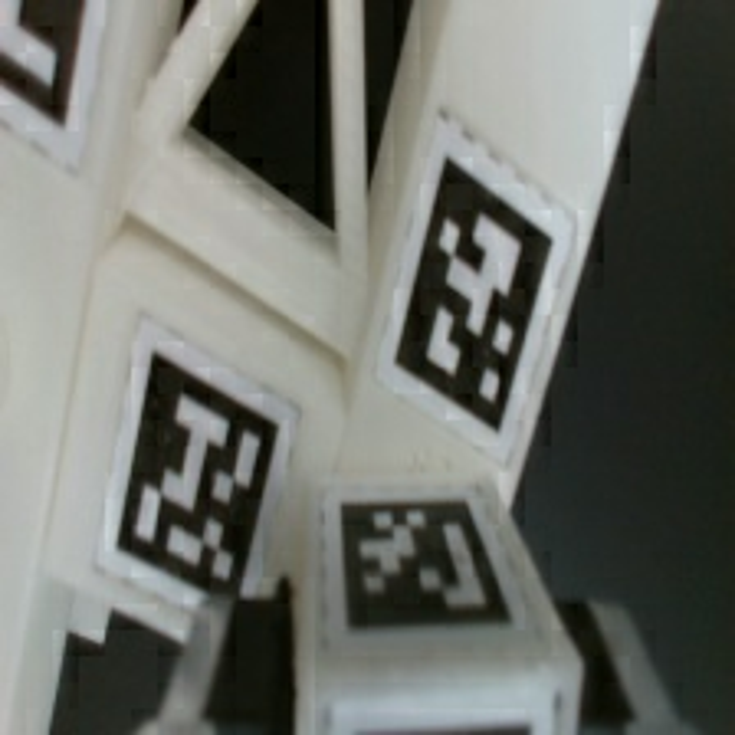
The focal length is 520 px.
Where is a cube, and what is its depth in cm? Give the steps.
Pixel: (428, 611)
Endpoints: (303, 605), (549, 605)
Span in the image = 549 − 303 = 246 px
Physical span ≈ 2.8 cm
Depth = focal length × physical span / span in the image = 520 × 2.8 / 246 = 5.9 cm
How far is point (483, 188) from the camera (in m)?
0.08
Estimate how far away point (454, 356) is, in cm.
8.0
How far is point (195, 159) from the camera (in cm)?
7.8
